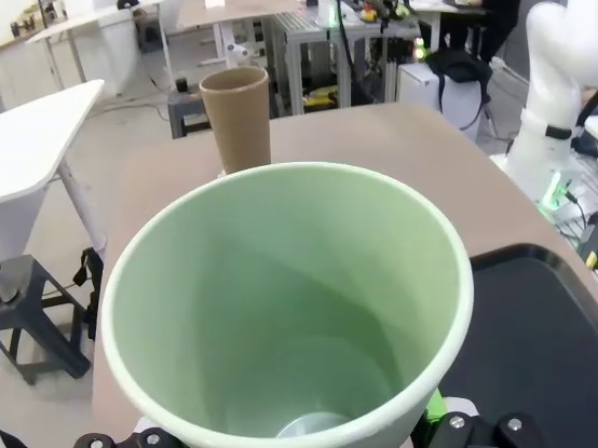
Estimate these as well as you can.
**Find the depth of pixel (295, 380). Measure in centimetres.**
16.1 cm

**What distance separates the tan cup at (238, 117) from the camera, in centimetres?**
45.9 cm

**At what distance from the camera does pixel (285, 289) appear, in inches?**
5.6 in

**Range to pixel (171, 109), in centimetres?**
197.8 cm

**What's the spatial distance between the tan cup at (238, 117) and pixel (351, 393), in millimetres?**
375 mm

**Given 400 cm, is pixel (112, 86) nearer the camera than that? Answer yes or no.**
Yes

